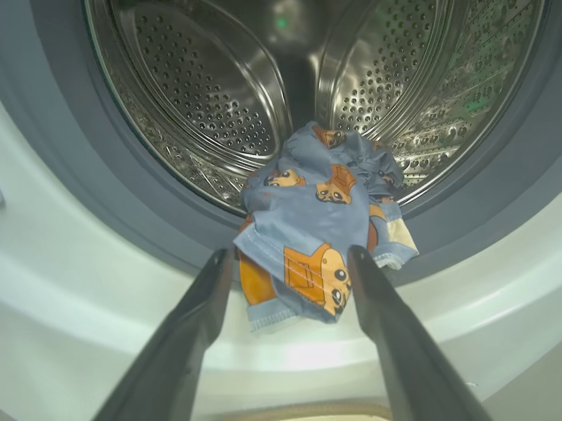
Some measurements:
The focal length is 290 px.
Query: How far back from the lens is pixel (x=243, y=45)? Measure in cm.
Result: about 39.7 cm
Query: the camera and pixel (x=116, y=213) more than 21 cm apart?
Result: no
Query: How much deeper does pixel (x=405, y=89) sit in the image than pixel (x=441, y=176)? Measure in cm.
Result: about 20.4 cm
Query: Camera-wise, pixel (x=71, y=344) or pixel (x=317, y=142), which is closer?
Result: pixel (x=71, y=344)
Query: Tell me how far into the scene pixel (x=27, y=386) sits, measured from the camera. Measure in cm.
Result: about 22.6 cm
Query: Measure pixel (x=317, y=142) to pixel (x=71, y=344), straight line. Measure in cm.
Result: about 24.4 cm
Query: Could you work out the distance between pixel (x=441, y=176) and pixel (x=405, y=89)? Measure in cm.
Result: about 27.1 cm
